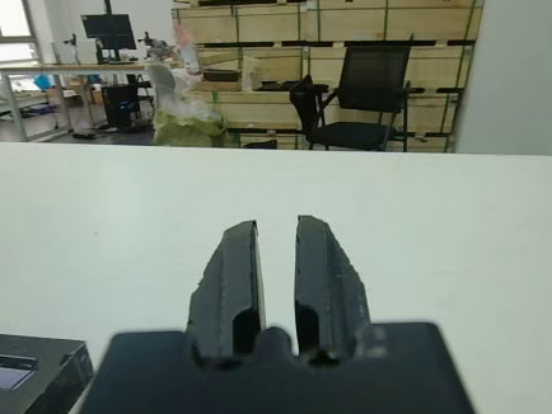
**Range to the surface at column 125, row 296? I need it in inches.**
Roughly 11.8 inches.

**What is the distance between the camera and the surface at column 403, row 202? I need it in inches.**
Roughly 19.2 inches.

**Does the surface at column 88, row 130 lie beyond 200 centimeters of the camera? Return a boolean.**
True

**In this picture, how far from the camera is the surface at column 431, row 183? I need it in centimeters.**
Roughly 55.6 centimeters.

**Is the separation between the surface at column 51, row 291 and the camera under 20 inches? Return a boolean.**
True

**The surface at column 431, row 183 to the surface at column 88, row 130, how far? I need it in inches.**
Roughly 156.3 inches.

